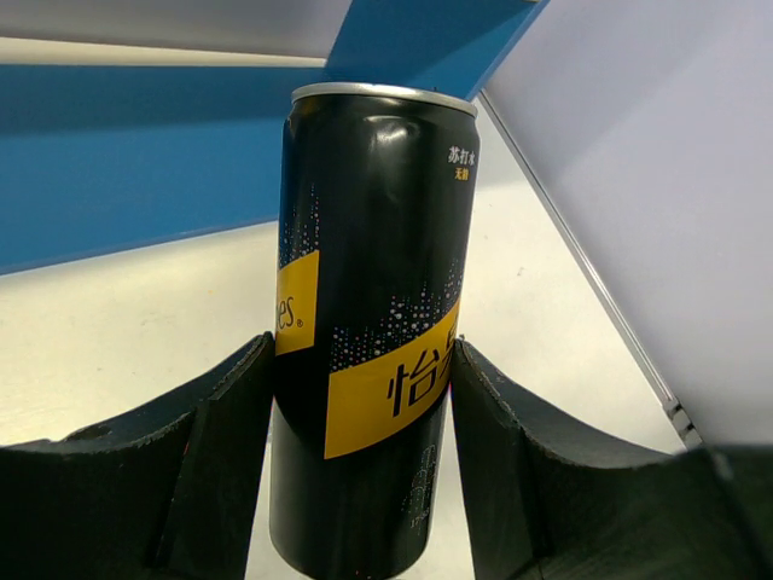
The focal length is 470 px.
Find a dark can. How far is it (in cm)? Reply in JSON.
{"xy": [379, 162], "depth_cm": 11.3}
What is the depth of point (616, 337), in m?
0.65
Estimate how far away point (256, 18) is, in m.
0.54
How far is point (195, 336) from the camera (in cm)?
39.9
